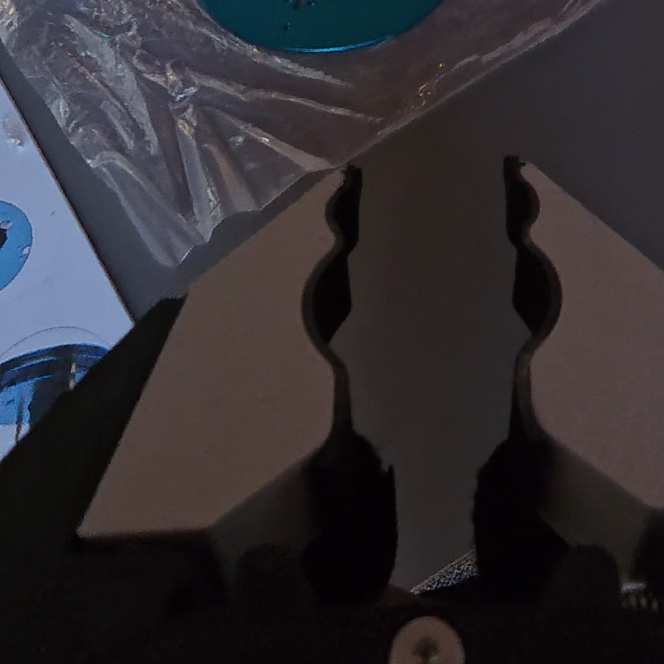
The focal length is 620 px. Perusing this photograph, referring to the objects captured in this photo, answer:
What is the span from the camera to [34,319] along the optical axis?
22.4cm

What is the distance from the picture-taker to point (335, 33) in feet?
0.783

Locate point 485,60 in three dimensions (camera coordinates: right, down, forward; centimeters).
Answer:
(6.1, -10.8, 22.4)

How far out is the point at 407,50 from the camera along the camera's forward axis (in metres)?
0.231

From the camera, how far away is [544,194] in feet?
0.369

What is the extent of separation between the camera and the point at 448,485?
18.5 cm

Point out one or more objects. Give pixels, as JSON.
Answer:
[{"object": "clear plastic sheet", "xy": [151, 67]}]

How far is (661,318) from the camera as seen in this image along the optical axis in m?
0.084

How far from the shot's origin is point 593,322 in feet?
0.278

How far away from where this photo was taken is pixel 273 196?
0.223m
